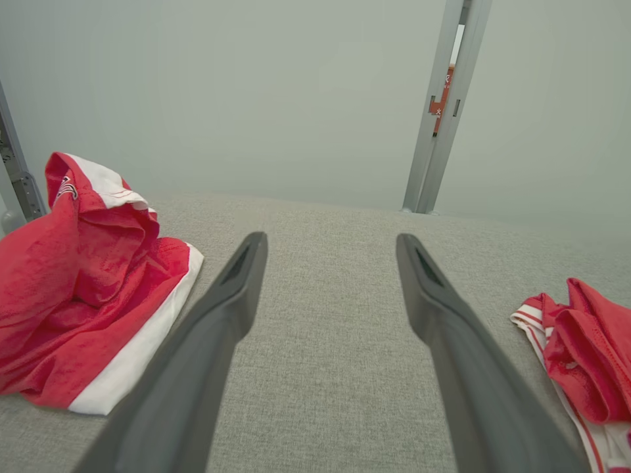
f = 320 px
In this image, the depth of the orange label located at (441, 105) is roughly 26.1 inches.
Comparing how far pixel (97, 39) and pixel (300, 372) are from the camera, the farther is pixel (97, 39).
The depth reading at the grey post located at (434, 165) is 28.8 inches.
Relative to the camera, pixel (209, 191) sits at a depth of 31.8 inches.
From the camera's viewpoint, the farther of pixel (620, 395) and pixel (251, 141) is pixel (251, 141).
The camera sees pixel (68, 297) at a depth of 8.2 inches.
